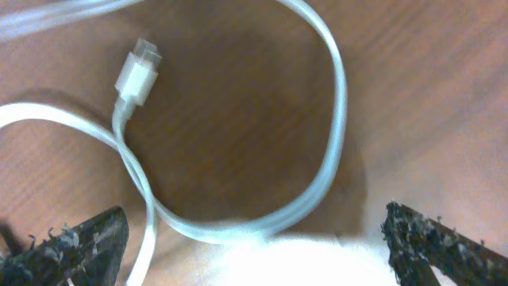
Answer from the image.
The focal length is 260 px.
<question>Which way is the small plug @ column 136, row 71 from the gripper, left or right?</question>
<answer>Left.</answer>
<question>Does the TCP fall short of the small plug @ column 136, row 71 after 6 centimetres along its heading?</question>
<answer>No.</answer>
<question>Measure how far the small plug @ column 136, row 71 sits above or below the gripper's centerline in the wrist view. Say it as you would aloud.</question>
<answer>Up: five centimetres.</answer>
